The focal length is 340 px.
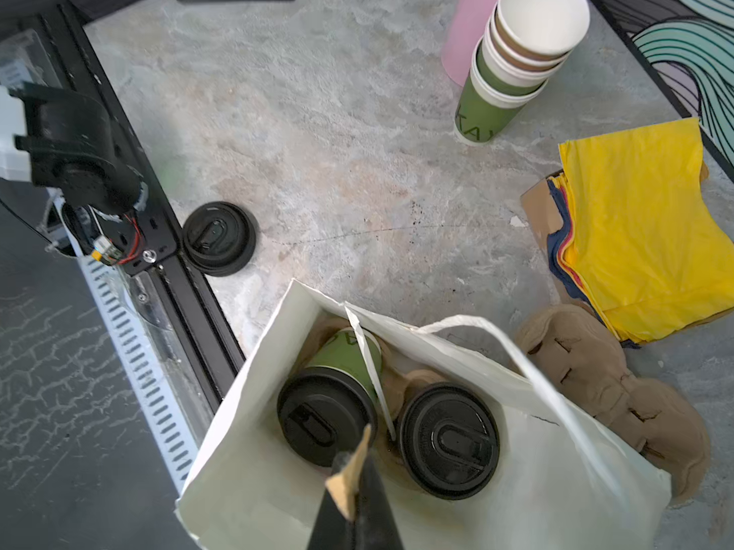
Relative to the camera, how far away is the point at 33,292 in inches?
15.66

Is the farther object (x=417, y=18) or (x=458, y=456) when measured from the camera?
(x=417, y=18)

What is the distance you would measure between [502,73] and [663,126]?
0.25m

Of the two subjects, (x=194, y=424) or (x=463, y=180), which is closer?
(x=194, y=424)

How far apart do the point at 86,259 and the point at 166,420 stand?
21.7 centimetres

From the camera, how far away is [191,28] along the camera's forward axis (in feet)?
1.61

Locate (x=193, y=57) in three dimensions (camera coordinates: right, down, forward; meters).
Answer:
(-0.252, -0.294, 0.481)

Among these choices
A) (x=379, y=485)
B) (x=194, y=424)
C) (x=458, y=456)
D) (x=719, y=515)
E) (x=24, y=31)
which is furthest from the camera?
(x=24, y=31)

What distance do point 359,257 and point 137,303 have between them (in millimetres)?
285

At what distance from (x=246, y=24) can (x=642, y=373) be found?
71.5cm

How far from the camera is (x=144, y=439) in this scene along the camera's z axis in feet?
1.25

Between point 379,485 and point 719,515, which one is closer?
point 379,485

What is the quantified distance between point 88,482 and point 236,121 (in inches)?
17.90

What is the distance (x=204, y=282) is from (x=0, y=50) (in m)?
0.45

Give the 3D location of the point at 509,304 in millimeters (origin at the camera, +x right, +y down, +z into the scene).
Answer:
(187, 37, 462)

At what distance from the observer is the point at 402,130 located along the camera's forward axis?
19.40 inches

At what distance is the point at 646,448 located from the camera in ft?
1.35

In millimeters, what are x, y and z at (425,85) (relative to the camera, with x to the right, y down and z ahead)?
(84, -259, 510)

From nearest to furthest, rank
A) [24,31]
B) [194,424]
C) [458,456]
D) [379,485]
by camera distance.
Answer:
[379,485] → [458,456] → [194,424] → [24,31]

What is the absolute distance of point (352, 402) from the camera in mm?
278

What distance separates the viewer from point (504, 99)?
39.6cm

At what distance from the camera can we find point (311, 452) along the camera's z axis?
0.932ft

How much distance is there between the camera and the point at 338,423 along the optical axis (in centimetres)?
27.6
